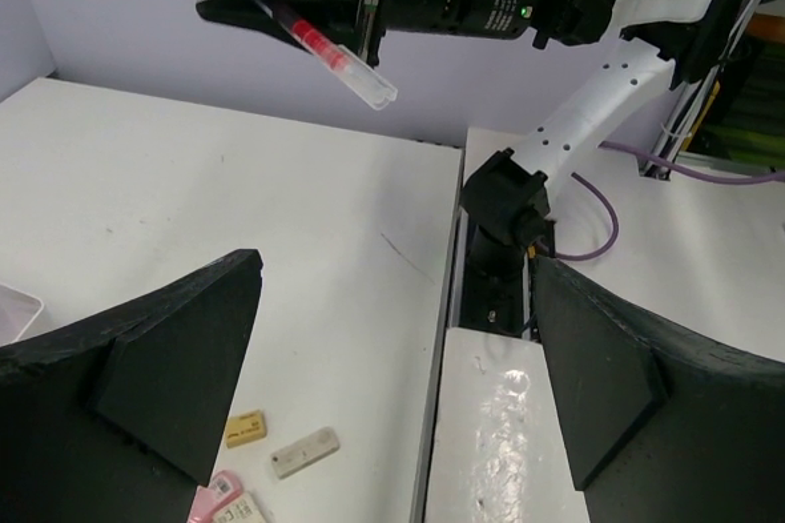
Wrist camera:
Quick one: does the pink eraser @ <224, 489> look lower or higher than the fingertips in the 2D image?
lower
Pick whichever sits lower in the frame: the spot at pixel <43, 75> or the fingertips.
the fingertips
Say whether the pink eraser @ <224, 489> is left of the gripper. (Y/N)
Y
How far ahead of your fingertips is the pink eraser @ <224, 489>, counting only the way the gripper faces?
0.5 centimetres
